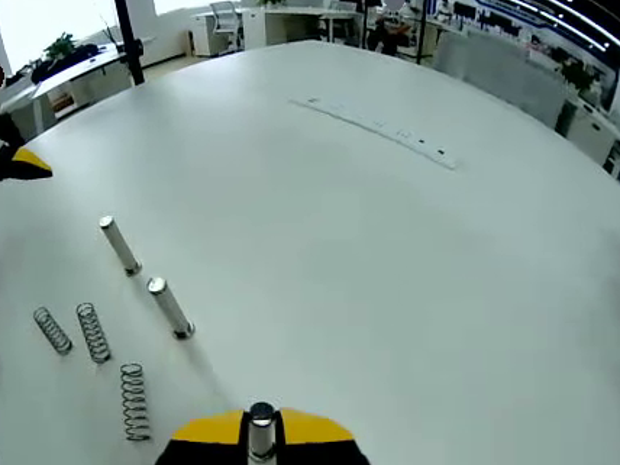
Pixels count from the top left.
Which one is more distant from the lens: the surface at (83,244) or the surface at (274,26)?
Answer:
The surface at (274,26)
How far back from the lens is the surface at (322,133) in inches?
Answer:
16.2 inches
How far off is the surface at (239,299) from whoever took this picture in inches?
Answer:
8.6 inches
